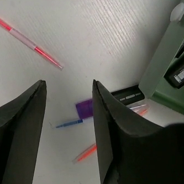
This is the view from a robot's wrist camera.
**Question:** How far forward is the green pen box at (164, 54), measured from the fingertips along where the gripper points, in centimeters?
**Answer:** 6.3 cm

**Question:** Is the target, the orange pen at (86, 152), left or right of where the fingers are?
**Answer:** right

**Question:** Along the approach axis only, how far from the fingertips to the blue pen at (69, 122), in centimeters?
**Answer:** 6.2 cm

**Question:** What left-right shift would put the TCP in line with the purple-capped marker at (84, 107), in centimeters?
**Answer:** right by 1.6 cm

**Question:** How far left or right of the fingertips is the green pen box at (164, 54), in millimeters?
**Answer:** right by 94 mm

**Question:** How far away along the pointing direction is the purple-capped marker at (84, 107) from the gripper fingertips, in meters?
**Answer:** 0.075 m

